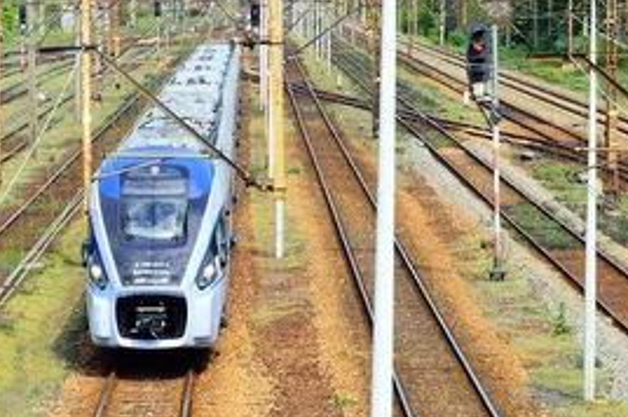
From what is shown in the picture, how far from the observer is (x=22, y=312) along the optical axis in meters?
31.1

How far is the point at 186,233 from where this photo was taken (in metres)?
26.5

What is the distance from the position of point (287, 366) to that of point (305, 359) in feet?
1.77

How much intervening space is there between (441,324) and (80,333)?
611 cm

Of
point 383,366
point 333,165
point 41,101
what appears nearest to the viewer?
point 383,366

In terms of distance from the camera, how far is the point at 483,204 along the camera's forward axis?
4458 centimetres

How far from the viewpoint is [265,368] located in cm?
2763

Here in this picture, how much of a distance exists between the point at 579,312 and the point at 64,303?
926 centimetres

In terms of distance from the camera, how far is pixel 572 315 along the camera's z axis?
31.7 m

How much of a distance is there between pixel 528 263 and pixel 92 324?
13296 millimetres

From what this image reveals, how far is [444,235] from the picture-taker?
41135mm

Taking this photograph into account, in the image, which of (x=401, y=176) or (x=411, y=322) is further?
(x=401, y=176)

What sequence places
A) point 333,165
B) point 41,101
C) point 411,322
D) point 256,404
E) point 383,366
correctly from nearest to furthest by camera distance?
1. point 383,366
2. point 256,404
3. point 411,322
4. point 333,165
5. point 41,101

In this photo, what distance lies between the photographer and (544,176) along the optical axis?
51355 mm

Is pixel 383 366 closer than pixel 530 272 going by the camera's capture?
Yes

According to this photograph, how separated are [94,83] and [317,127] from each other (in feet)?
49.7

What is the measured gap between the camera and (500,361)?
28.5m

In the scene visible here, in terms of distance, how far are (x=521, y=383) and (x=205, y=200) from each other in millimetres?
5505

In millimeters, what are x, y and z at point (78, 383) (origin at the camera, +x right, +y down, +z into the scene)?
(-3522, 2616, 26455)

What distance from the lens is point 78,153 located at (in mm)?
55247

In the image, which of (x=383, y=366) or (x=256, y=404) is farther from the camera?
(x=256, y=404)

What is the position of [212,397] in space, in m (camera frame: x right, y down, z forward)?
(-1.47, 2.74, 25.74)

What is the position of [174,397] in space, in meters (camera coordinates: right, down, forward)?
(-2.01, 2.72, 25.56)
